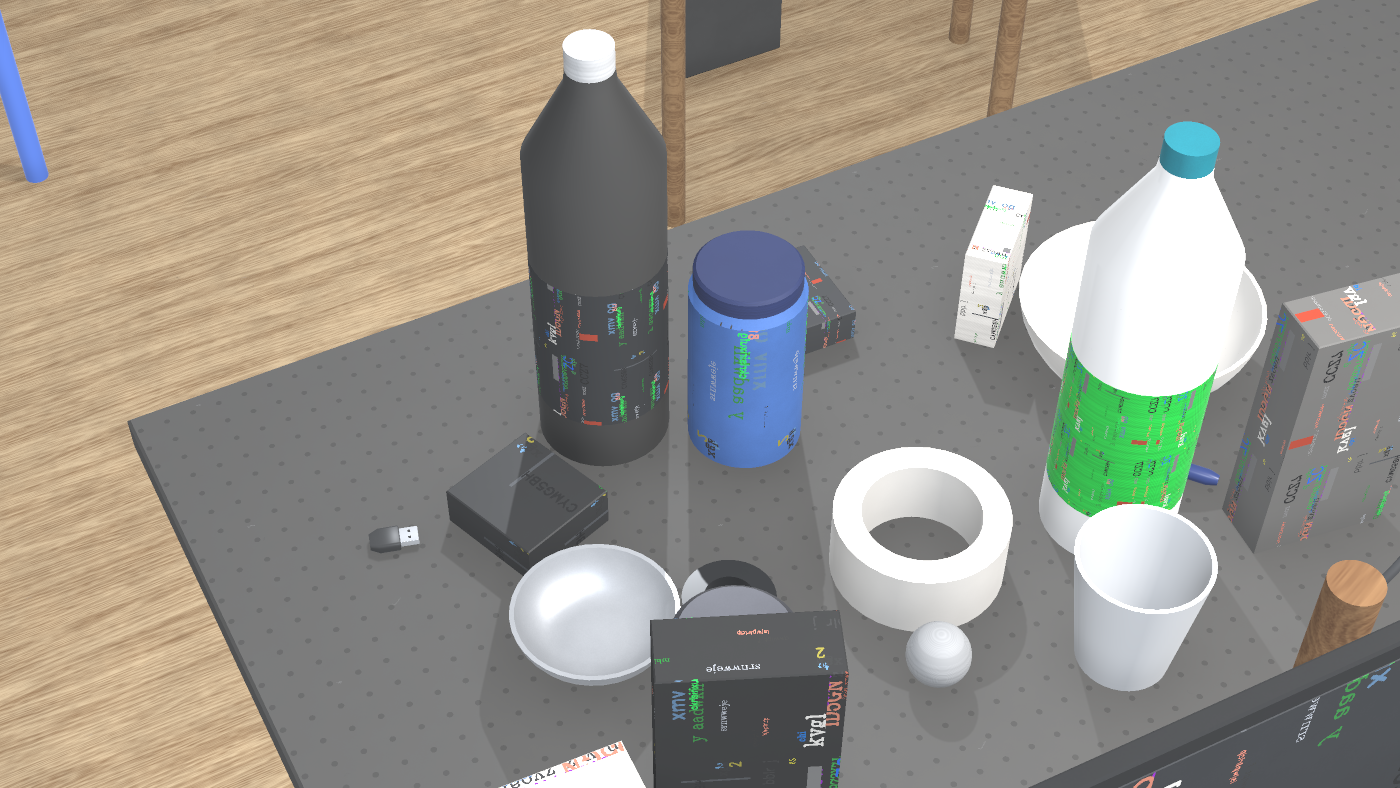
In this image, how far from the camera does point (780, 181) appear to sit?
252.1cm

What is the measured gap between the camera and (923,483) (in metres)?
1.287

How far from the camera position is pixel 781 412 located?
130.5 cm

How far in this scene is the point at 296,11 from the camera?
2768mm

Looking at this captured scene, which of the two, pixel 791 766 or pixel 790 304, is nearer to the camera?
pixel 791 766

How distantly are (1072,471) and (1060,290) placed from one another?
21.7 centimetres

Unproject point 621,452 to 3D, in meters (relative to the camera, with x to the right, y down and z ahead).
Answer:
(-0.052, 0.039, 1.334)

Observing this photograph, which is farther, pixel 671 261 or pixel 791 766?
pixel 671 261

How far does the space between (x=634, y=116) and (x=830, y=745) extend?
0.383 meters

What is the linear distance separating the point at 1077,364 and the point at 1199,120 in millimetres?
483

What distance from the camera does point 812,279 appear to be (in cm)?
143.0

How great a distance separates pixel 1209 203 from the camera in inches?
43.49

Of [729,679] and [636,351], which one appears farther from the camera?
[636,351]

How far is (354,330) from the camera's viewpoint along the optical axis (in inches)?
91.82

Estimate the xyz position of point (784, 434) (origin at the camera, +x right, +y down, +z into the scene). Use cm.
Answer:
(5.6, 2.7, 132.4)

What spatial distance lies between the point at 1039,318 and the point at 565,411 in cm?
34.3

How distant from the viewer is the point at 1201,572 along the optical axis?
1.184 meters
